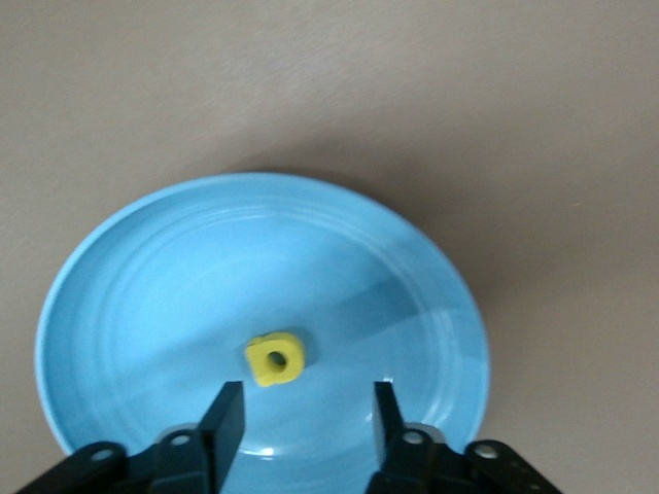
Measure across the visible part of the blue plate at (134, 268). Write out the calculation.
Physical size ≈ 18.4 cm
Edge pixels: (36, 333), (485, 333)
Apparent size = 485 − 36 = 449 px
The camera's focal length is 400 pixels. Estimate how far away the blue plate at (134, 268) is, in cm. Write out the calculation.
Distance from the camera = focal length × physical size ÷ apparent size = 400 × 18.4 ÷ 449 = 16.4 cm
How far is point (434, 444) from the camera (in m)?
0.113
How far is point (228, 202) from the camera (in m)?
0.159
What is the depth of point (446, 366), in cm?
18.3
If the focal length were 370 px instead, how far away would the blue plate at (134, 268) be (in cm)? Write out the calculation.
Distance from the camera = focal length × physical size ÷ apparent size = 370 × 18.4 ÷ 449 = 15.2 cm
